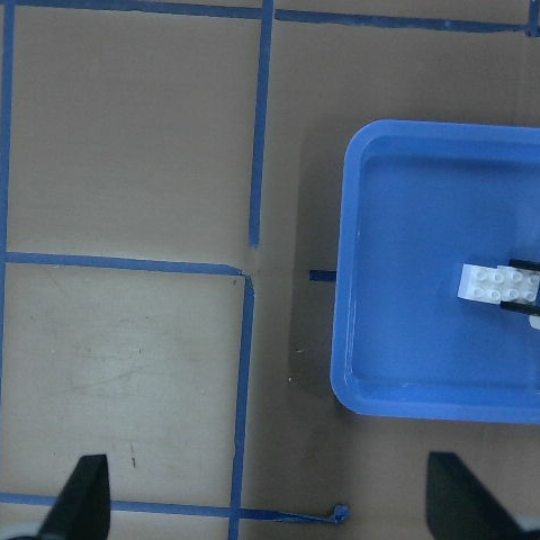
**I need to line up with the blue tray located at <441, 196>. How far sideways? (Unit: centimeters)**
right 18.5 cm

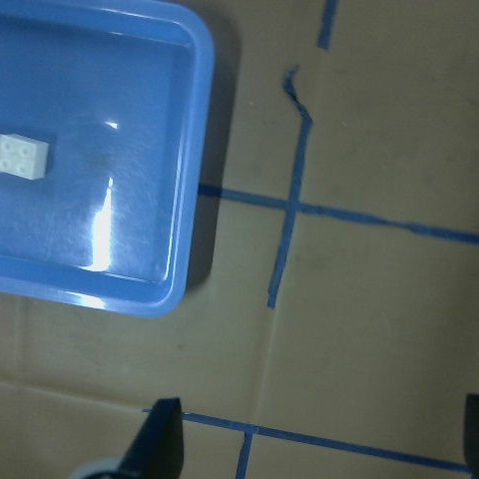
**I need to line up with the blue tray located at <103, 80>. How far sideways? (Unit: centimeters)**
left 17.1 cm

